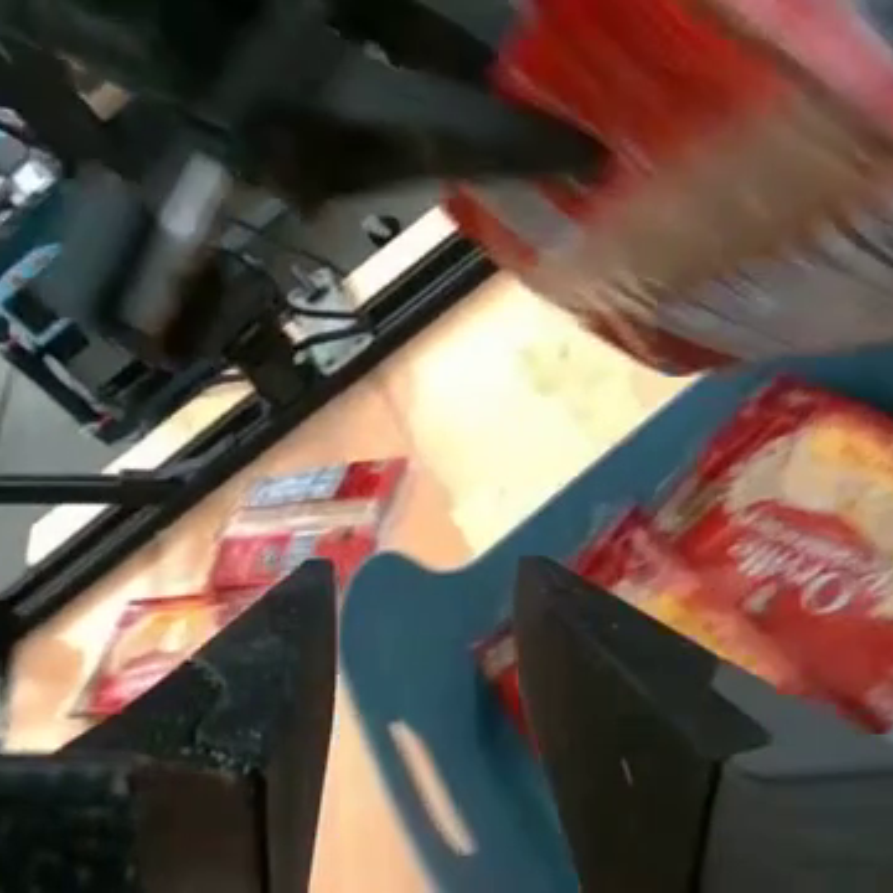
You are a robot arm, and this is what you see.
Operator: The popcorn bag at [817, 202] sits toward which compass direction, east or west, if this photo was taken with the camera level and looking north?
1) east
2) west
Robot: 1) east
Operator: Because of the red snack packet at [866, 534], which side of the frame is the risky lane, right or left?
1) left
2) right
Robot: 2) right
